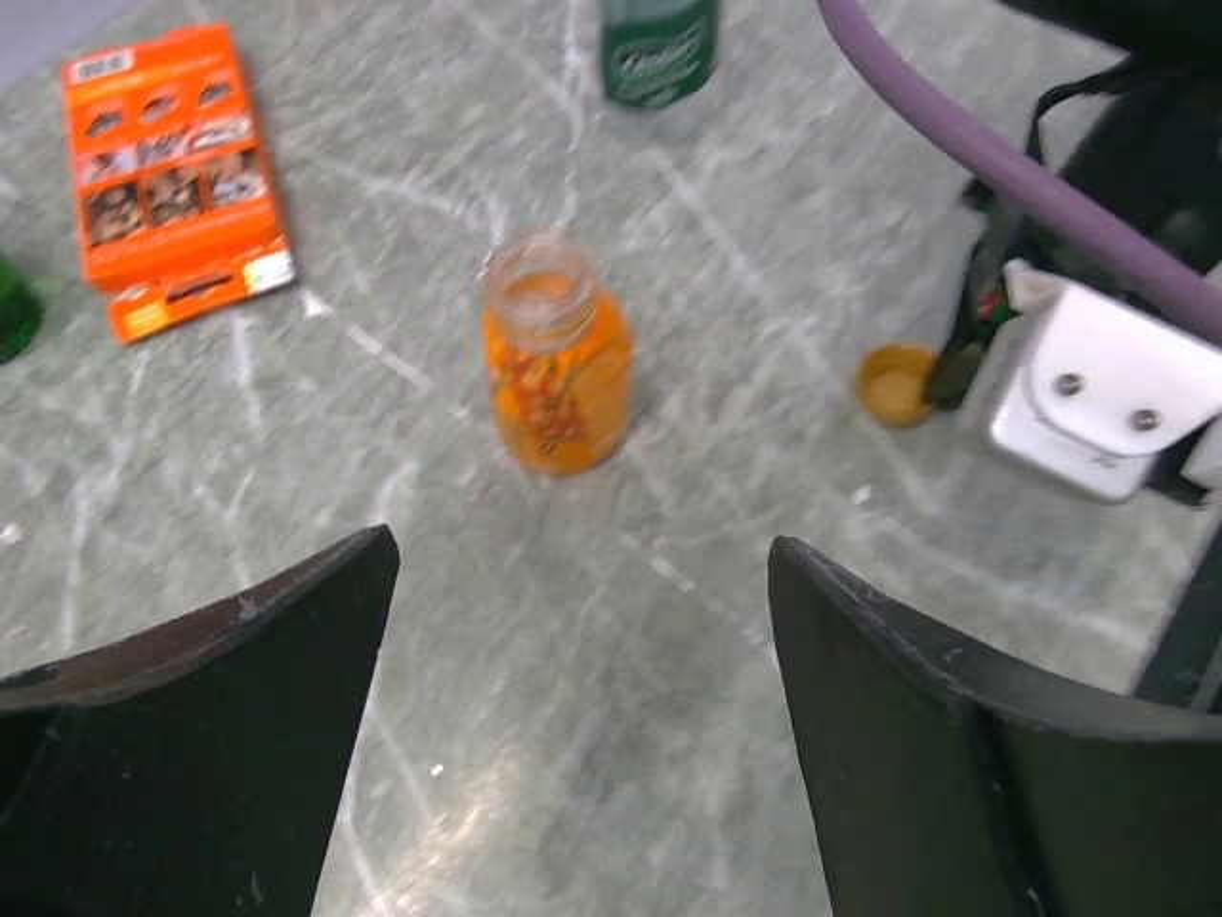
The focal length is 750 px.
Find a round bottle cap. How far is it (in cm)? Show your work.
Pixel: (892, 373)
Edge pixels: (895, 344), (895, 426)
Size in pixels = 426 - 344 = 82 px
Physical size ≈ 4.0 cm
Distance from the camera = focal length * physical size / size in pixels = 750 * 4.0 / 82 = 36.6 cm
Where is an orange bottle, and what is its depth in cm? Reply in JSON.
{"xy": [558, 335], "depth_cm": 26.8}
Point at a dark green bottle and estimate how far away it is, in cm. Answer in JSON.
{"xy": [659, 42], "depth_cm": 37.1}
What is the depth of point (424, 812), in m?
0.295
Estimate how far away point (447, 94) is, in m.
0.461
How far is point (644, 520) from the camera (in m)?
0.344
